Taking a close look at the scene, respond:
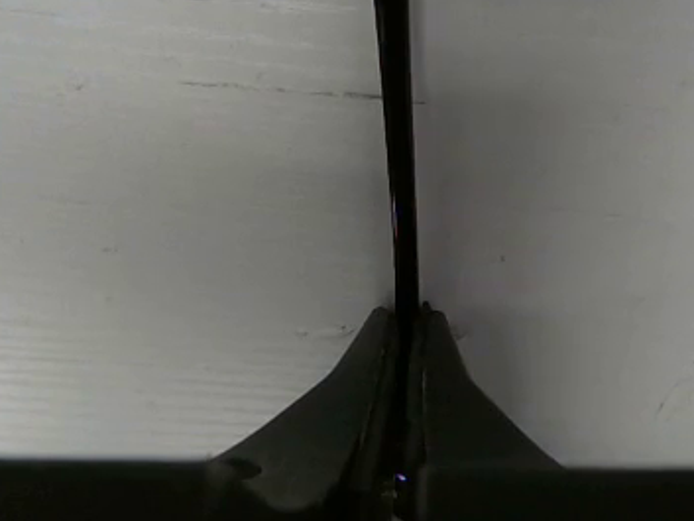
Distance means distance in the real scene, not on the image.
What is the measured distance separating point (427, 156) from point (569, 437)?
3.05 inches

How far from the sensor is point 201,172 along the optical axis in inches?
5.23

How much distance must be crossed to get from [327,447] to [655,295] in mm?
82

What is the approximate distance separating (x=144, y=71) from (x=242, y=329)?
55 millimetres

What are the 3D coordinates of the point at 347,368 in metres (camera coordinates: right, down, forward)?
(0.000, 0.015, 0.111)

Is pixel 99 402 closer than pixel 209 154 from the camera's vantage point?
No

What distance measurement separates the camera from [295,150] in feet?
0.419

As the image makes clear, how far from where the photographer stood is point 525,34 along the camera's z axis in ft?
0.363

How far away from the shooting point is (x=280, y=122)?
125mm

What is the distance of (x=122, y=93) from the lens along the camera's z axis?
125mm

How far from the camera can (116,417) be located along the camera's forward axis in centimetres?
17.6

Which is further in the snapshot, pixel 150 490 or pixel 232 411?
pixel 232 411

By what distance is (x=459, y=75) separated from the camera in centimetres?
11.6

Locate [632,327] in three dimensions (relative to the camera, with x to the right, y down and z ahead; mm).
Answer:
(55, 13, 143)

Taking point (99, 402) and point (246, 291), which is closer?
point (246, 291)

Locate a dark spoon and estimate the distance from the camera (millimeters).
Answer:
(388, 54), 115 millimeters

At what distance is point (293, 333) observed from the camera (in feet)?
0.506

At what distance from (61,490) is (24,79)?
0.345ft
